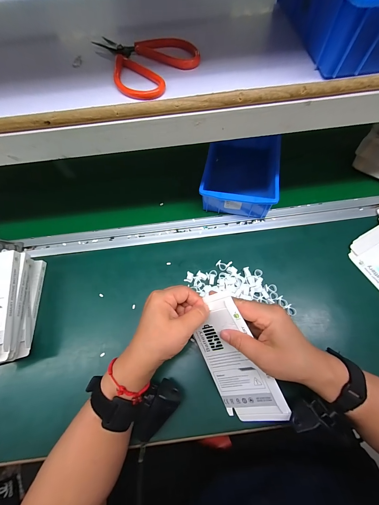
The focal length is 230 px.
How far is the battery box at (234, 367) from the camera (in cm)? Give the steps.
Edge pixels: (205, 296), (268, 422)
True size ≈ 18.2 cm
Apparent size = √((268 - 205)² + (422 - 296)²) = 141 px
Distance = focal length × true size / apparent size = 230 × 18.2 / 141 = 29.7 cm
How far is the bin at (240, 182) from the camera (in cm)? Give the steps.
Edge pixels: (249, 138), (249, 217)
True size ≈ 15.5 cm
Apparent size = 217 - 138 = 79 px
Distance = focal length × true size / apparent size = 230 × 15.5 / 79 = 45.1 cm
